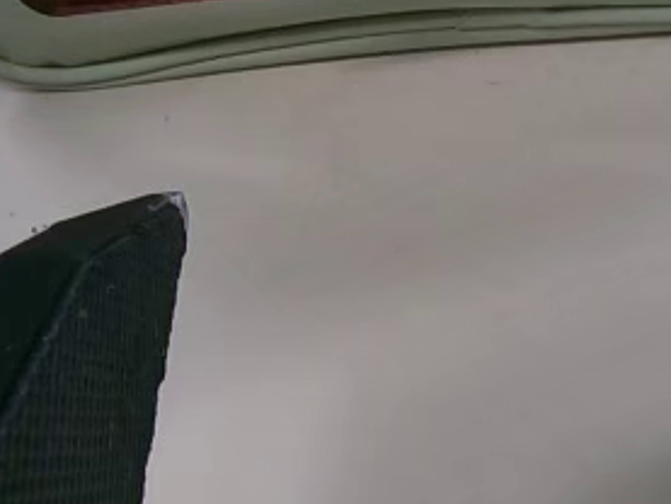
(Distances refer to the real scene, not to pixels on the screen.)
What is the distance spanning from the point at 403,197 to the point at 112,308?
0.121 meters

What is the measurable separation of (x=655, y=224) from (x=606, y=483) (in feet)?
0.174

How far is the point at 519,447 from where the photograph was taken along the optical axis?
16.2 cm

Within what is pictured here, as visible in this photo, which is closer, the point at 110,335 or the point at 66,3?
the point at 110,335

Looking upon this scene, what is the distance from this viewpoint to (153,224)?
9.1 cm

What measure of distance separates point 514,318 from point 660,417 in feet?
0.104

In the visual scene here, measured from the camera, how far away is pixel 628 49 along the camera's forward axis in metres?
0.204

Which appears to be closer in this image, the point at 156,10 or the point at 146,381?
the point at 146,381

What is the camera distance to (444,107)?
8.16 inches

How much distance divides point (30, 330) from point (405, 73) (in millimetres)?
155

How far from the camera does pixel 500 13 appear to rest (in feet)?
0.689

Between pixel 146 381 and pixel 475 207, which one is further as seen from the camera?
pixel 475 207

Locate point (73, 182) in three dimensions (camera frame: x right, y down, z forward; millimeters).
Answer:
(-56, -15, 213)

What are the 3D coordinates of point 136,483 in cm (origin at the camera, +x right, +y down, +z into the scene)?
(-1.7, 1.9, 8.7)

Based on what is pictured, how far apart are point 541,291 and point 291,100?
7.3 cm

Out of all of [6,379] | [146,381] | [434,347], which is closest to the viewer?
[6,379]

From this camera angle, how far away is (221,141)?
0.697 feet

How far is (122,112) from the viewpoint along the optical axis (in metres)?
0.221

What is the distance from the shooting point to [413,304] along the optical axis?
183 mm

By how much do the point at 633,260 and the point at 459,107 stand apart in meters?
0.052

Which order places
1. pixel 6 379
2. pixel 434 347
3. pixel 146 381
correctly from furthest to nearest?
pixel 434 347, pixel 146 381, pixel 6 379

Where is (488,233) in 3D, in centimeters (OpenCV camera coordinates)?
(3.0, -0.4, 18.9)

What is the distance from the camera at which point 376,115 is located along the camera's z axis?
0.686 ft
